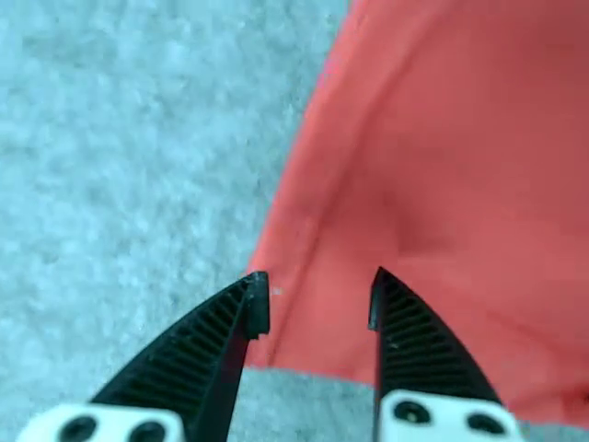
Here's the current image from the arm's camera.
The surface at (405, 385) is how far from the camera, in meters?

0.082

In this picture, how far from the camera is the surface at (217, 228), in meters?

0.140

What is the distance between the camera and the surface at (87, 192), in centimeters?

13.2

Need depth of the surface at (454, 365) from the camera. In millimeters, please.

86

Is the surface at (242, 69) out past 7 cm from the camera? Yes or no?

yes

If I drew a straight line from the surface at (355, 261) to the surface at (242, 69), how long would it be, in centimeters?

6.9

